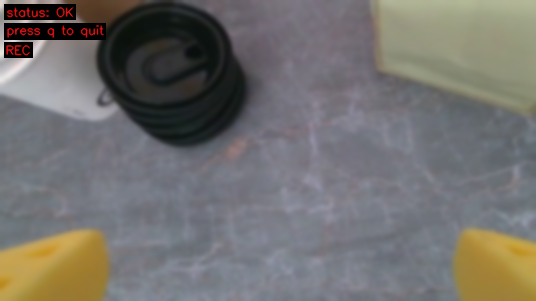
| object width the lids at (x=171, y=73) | 8.8 cm. |
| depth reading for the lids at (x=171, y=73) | 28.7 cm. |
